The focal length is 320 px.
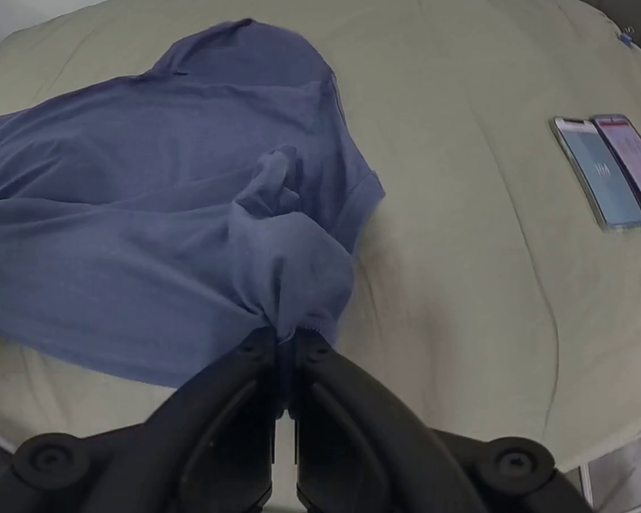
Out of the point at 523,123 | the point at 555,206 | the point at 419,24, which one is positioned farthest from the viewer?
the point at 419,24

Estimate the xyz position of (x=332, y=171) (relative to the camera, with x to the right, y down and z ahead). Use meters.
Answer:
(0.008, -0.056, 0.211)

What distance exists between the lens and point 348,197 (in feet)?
0.676

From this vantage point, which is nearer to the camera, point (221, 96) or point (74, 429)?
point (74, 429)

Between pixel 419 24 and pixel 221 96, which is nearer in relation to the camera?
pixel 221 96

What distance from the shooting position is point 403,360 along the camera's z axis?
18.8 centimetres

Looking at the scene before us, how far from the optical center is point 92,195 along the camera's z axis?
210 millimetres

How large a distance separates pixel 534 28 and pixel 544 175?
35.6 centimetres

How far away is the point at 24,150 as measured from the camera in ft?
0.712

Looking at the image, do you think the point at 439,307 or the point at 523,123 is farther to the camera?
the point at 523,123

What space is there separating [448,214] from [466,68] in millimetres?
219

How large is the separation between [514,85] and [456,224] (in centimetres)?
22.7

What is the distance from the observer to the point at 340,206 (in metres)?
0.203

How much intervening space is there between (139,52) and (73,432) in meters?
0.505

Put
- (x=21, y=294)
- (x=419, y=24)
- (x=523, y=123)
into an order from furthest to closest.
(x=419, y=24) > (x=523, y=123) > (x=21, y=294)

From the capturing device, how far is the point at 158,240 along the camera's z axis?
0.571 ft

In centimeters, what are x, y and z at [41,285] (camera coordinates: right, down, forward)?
(-18.7, 3.0, 16.6)

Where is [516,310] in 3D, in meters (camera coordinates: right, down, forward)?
(0.134, 0.042, 0.197)

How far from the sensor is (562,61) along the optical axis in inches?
12.81

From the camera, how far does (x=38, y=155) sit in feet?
0.721

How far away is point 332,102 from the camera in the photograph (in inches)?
9.75

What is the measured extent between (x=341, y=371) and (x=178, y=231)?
0.136 meters

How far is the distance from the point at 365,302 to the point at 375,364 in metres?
0.040
